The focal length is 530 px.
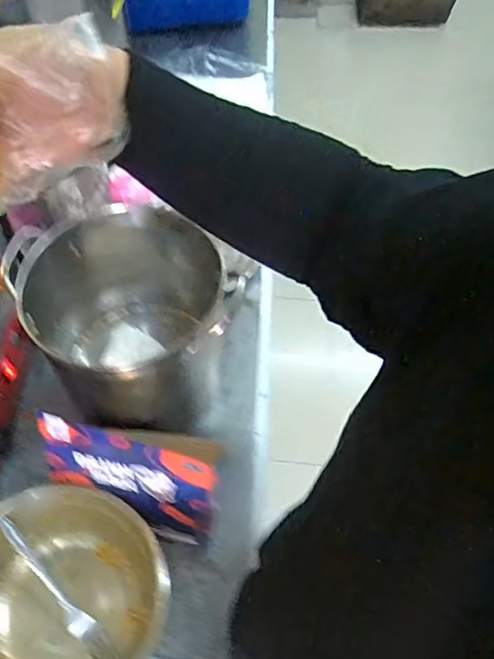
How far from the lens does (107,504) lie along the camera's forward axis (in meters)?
0.518

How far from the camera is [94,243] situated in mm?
607

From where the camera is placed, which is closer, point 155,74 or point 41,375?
point 155,74

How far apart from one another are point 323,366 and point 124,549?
28.9 cm

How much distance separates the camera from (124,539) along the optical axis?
20.61 inches

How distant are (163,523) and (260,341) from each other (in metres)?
0.272

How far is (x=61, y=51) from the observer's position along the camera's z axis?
270mm

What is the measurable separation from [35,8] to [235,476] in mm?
671

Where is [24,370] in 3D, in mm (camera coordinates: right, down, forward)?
(-273, 51, 607)

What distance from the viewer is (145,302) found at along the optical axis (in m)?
0.726

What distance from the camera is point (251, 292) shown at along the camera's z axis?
754 millimetres

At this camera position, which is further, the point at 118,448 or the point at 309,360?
the point at 309,360

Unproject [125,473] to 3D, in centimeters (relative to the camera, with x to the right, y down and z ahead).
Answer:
(-11.9, 14.1, 48.9)

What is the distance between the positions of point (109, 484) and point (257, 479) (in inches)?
6.96

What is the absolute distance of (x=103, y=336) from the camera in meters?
0.717

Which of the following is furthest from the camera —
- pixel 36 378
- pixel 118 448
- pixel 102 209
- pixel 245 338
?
pixel 245 338

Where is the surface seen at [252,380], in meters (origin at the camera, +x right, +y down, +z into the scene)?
(0.004, 0.068, 0.683)

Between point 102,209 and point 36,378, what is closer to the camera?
point 102,209

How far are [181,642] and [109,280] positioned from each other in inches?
16.53

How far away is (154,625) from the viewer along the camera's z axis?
1.631 ft

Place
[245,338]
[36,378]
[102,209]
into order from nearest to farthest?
1. [102,209]
2. [36,378]
3. [245,338]

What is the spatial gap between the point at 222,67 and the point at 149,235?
547mm

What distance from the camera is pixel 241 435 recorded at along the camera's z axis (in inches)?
24.83
